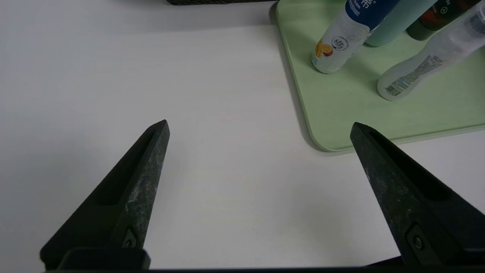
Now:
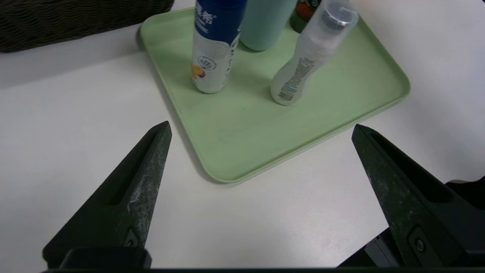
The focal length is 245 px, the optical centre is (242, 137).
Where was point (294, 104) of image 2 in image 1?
[396, 100]
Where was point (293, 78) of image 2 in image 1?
[411, 74]
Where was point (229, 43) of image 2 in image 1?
[371, 29]
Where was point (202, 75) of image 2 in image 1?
[328, 54]
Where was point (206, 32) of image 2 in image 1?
[357, 14]
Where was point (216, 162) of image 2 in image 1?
[320, 131]
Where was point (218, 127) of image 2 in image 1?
[326, 103]
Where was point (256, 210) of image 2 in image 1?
[346, 181]
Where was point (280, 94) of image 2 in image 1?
[388, 88]
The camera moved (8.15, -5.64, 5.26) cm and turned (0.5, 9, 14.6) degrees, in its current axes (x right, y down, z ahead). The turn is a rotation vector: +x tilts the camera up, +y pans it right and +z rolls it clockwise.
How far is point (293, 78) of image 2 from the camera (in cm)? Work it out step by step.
Match in image 1: (411, 74)
Lens distortion: small
Corrected for the turn = (411, 74) rotated by (-0.5, -9, -14.6) degrees = (341, 49)
Shift in x = 341 - 293 = 48 px
Pixels from centre = 341 - 242 = 99 px
Depth = (focal length × move right - pixels from centre × move ahead) / shift = (245 × 8.15 - 99 × 5.26) / 48 = (1996.75 - 520.74) / 48 = 1476.01 / 48 = 30.8 cm
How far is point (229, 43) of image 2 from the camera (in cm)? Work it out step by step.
Match in image 1: (371, 29)
Lens distortion: small
Corrected for the turn = (371, 29) rotated by (-0.5, -9, -14.6) degrees = (297, 15)
Shift in x = 297 - 229 = 68 px
Pixels from centre = 297 - 242 = 55 px
Depth = (focal length × move right - pixels from centre × move ahead) / shift = (245 × 8.15 - 55 × 5.26) / 68 = (1996.75 - 289.3) / 68 = 1707.45 / 68 = 25.1 cm
